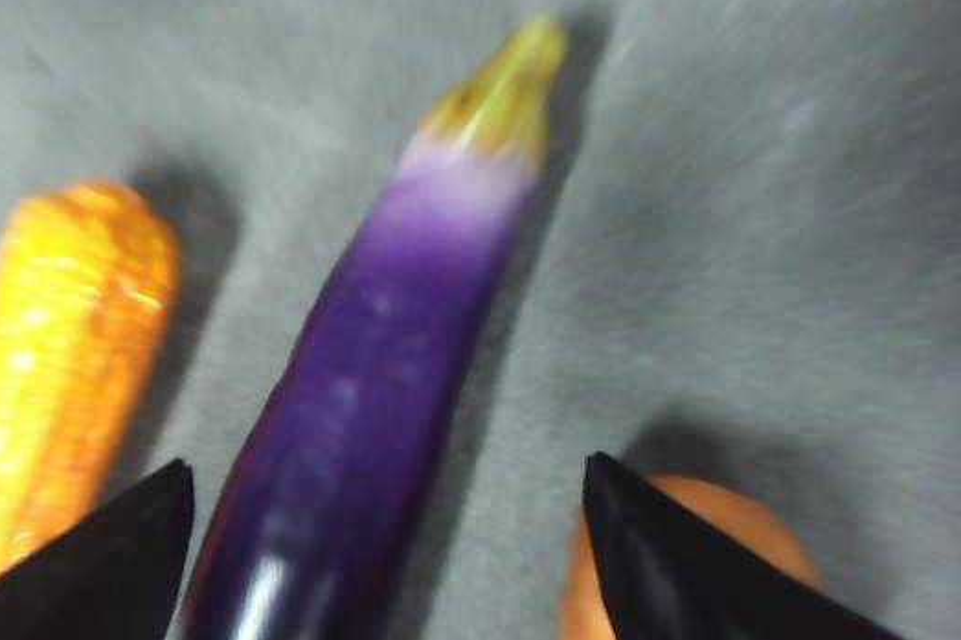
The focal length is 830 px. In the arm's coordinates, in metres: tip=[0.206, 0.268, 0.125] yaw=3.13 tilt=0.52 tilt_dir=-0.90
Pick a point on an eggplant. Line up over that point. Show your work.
Eggplant: at (373, 381)
Where the gripper would land: (518, 409)
Offset right in the picture ≈ -0.023 m
Offset up in the picture ≈ 0.010 m
Picture right, in the arm's axes = (cos(yaw), sin(yaw)) = (cos(3.13), sin(3.13)) = (-1.000, 0.012)
Picture up, in the arm's axes = (-sin(yaw), cos(yaw)) = (-0.012, -1.000)
Move = offset right * picture right + offset up * picture up = -0.023 * (-1.000, 0.012) + 0.010 * (-0.012, -1.000) = (0.023, -0.010) m
New position = tip + move = (0.206, 0.268) + (0.023, -0.010) = (0.229, 0.258) m
Distance to move = sqrt(0.023^2 + (-0.010)^2) = 0.025 m
Lined up already (within 0.02 m)? 0.025 >= 0.02, so no
